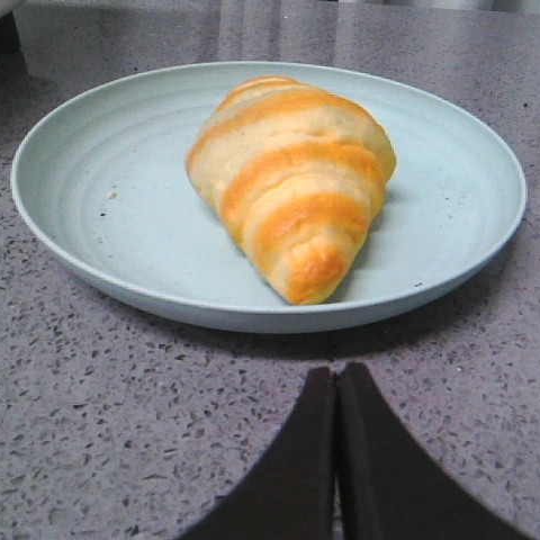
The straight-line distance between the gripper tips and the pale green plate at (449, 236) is 13.0 centimetres.
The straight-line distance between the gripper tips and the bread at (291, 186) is 9.5 centimetres.
